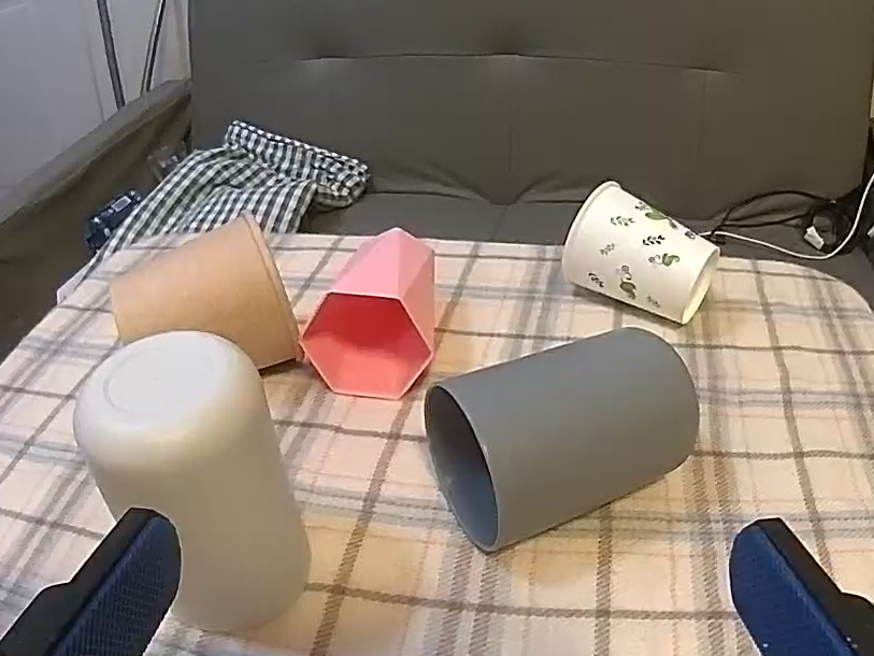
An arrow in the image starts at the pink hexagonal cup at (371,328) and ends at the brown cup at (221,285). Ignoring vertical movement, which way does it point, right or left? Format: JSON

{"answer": "left"}

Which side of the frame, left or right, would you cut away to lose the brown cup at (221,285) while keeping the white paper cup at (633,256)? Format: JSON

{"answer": "left"}

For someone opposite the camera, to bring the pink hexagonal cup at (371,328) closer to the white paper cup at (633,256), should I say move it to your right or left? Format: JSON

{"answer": "left"}

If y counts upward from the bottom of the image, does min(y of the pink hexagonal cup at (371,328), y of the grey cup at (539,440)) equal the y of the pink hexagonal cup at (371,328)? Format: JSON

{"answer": "no"}

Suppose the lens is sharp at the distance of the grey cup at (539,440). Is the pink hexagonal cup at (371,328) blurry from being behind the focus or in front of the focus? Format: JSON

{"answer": "behind the focus"}

